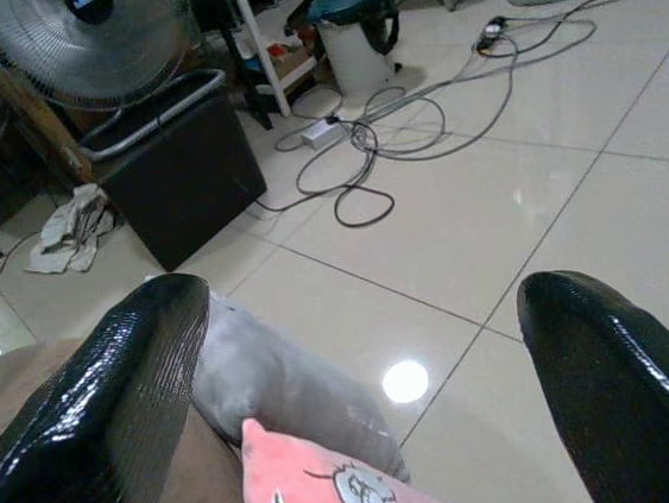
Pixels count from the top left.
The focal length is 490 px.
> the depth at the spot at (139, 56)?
110.3 cm
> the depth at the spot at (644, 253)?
85.6 cm
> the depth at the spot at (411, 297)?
94.2 cm
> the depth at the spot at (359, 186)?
125.3 cm
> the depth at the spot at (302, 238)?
117.3 cm
